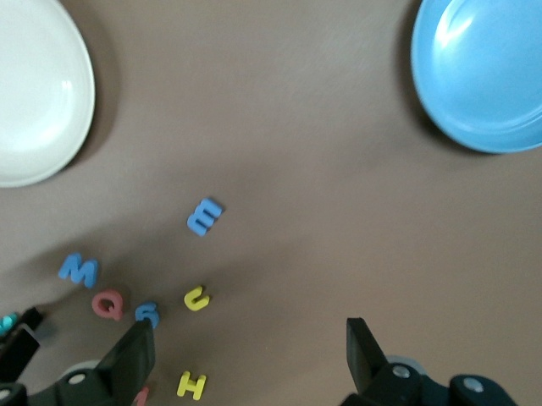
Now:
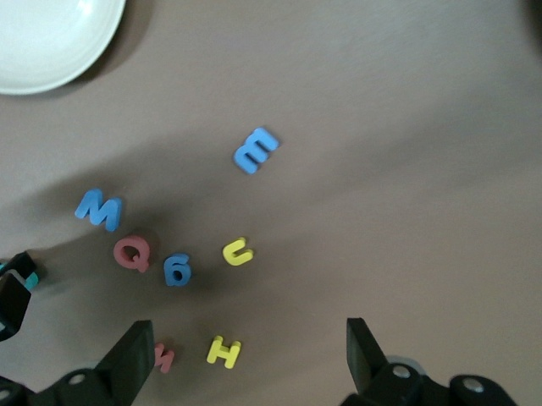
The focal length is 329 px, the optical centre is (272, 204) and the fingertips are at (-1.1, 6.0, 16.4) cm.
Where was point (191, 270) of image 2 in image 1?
[158, 316]
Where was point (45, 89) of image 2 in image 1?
[36, 179]
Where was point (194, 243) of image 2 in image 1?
[159, 293]
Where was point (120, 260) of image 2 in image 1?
[98, 311]
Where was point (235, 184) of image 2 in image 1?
[189, 244]
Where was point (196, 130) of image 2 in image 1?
[154, 203]
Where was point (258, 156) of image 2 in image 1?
[206, 221]
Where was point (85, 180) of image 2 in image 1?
[66, 247]
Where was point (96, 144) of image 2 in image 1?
[75, 217]
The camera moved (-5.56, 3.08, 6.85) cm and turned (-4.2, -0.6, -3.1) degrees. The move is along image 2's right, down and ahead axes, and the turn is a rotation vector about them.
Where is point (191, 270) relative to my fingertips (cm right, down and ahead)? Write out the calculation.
Same point in image 1: (158, 316)
Lens distortion: small
Corrected for the turn = (158, 316) rotated by (4.2, 0.6, 3.1) degrees = (159, 283)
Parallax in x = 159 - 191 = -32 px
Pixels from centre = 159 - 272 = -113 px
Depth = (focal length * move right - pixels from centre * move ahead) / parallax = (329 * (-5.56) - (-113) * 6.85) / (-32) = (-1829.24 - (-774.05)) / (-32) = -1055.19 / (-32) = 33.0 cm
Right of the camera = (x - centre x) * depth / focal length = (191 - 272) * 33.0 / 329 = -8.1 cm
Down from the camera = (y - centre y) * depth / focal length = (270 - 204) * 33.0 / 329 = 6.6 cm
From the fingertips = (right, down, depth) - fingertips = (-8.1, 6.6, 33.0) - (-1.1, 6.0, 16.4) = (-7.0, 0.6, 16.6) cm
Between the fingers? no
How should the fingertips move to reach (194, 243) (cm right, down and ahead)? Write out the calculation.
Same point in image 1: (159, 293)
Lens distortion: small
Corrected for the turn = (159, 293) rotated by (4.2, 0.6, 3.1) degrees = (161, 261)
Parallax in x = 161 - 194 = -33 px
Pixels from centre = 161 - 272 = -111 px
Depth = (focal length * move right - pixels from centre * move ahead) / parallax = (329 * (-5.56) - (-111) * 6.85) / (-33) = (-1829.24 - (-760.35)) / (-33) = -1068.89 / (-33) = 32.4 cm
Right of the camera = (x - centre x) * depth / focal length = (194 - 272) * 32.4 / 329 = -7.7 cm
Down from the camera = (y - centre y) * depth / focal length = (243 - 204) * 32.4 / 329 = 3.8 cm
From the fingertips = (right, down, depth) - fingertips = (-7.7, 3.8, 32.4) - (-1.1, 6.0, 16.4) = (-6.6, -2.2, 16.0) cm
Between the fingers? no
